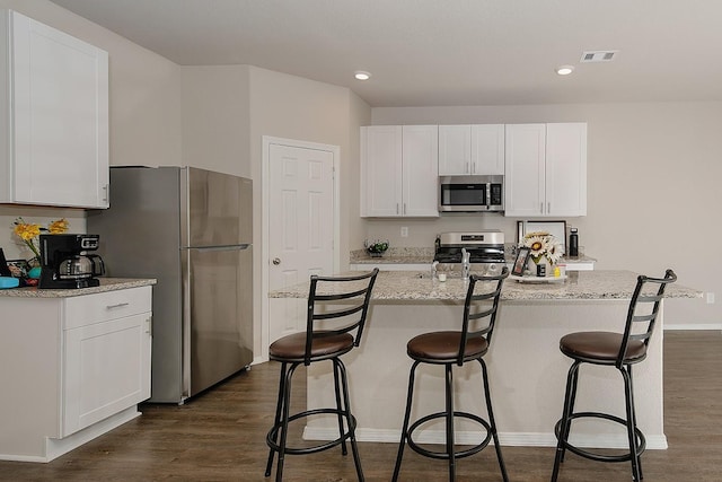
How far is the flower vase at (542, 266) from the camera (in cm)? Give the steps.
Opposite edges: (528, 265), (554, 265)
Physical size ≈ 14.4 cm
Apparent size = 554 - 528 = 26 px
Focal length ≈ 520 px
Distance from the camera = focal length × physical size / apparent size = 520 × 14.4 / 26 = 288.0 cm
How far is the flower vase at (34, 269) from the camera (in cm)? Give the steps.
Opposite edges: (33, 257), (33, 279)
Physical size ≈ 12.6 cm
Apparent size = 279 - 257 = 22 px
Distance from the camera = focal length × physical size / apparent size = 520 × 12.6 / 22 = 297.8 cm
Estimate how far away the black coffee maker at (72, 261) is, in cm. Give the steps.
Opposite edges: (40, 262), (104, 262)
Physical size ≈ 34.3 cm
Apparent size = 104 - 40 = 64 px
Distance from the camera = focal length × physical size / apparent size = 520 × 34.3 / 64 = 278.7 cm
